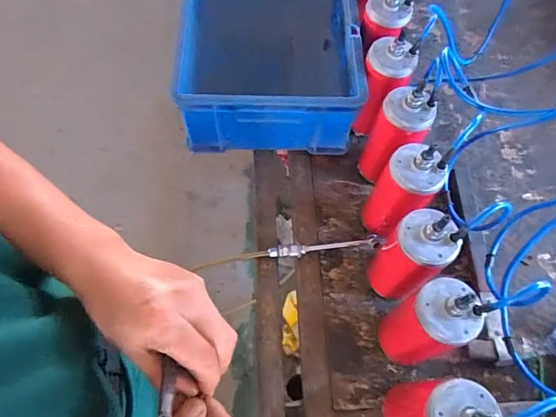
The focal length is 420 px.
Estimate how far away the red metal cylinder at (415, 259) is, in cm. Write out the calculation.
Edges: (376, 293), (450, 219)
True size ≈ 14.4 cm
Apparent size = √((450 - 376)² + (293 - 219)²) = 105 px
Distance from the camera = focal length × true size / apparent size = 420 × 14.4 / 105 = 57.6 cm
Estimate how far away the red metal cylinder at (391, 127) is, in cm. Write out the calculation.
Edges: (418, 84), (376, 180)
True size ≈ 16.5 cm
Apparent size = √((418 - 376)² + (180 - 84)²) = 105 px
Distance from the camera = focal length × true size / apparent size = 420 × 16.5 / 105 = 66.0 cm
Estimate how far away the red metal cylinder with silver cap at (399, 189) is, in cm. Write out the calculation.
Edges: (432, 145), (380, 235)
True size ≈ 15.2 cm
Apparent size = √((432 - 380)² + (235 - 145)²) = 104 px
Distance from the camera = focal length × true size / apparent size = 420 × 15.2 / 104 = 61.4 cm
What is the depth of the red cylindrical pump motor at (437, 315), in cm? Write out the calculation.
Edges: (379, 344), (480, 300)
True size ≈ 14.0 cm
Apparent size = √((480 - 379)² + (344 - 300)²) = 110 px
Distance from the camera = focal length × true size / apparent size = 420 × 14.0 / 110 = 53.5 cm
